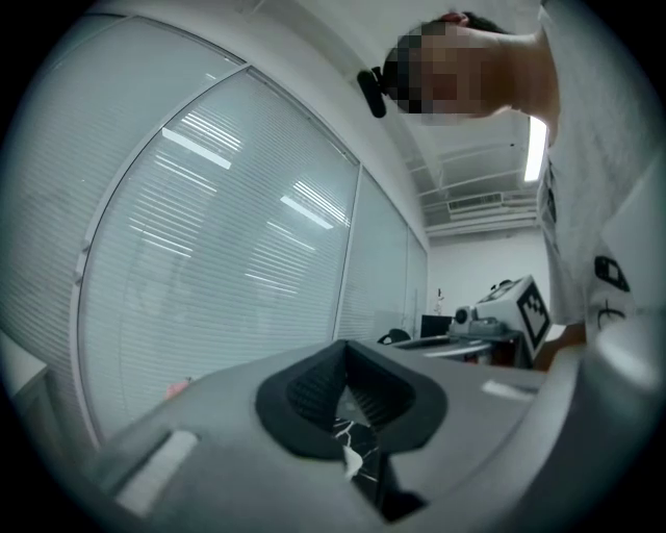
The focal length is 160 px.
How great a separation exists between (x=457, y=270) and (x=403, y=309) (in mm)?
1459

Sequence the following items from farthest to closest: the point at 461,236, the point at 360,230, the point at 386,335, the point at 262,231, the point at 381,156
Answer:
the point at 461,236 → the point at 381,156 → the point at 360,230 → the point at 386,335 → the point at 262,231

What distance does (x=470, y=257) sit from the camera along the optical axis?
2.168 meters

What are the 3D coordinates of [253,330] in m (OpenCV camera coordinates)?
(-0.371, 0.294, 0.621)

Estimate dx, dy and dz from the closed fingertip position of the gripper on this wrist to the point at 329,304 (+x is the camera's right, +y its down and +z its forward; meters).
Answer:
(-0.052, 0.191, 0.828)

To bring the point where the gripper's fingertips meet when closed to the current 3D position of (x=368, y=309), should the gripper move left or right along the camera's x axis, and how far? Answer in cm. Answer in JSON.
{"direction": "right", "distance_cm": 24.9}

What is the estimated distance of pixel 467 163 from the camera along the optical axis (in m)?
1.651

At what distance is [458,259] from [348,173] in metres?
2.381

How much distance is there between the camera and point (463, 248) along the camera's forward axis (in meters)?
2.291

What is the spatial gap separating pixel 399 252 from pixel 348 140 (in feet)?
4.138

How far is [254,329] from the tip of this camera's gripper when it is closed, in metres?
0.679

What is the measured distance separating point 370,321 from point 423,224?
6.846 ft

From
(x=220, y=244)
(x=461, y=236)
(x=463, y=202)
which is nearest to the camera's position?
(x=220, y=244)

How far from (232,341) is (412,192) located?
2804 millimetres

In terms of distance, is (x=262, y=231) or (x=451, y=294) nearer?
(x=262, y=231)

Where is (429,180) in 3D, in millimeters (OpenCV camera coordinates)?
(1548, -1409, 2217)

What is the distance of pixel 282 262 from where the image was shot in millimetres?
755

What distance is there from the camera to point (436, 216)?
2518mm

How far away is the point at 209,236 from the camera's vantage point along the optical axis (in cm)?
53.3

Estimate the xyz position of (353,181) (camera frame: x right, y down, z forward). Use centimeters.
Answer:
(14.0, -69.9, 122.2)

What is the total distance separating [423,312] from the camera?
2.233m

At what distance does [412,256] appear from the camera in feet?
6.569

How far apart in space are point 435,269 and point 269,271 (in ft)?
9.031

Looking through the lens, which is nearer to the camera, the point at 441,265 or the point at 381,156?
the point at 381,156

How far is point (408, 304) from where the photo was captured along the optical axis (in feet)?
5.927

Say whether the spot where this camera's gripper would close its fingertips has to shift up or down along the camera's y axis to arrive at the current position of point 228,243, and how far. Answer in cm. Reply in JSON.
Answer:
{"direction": "up", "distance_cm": 14.5}

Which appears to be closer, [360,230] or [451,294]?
[360,230]
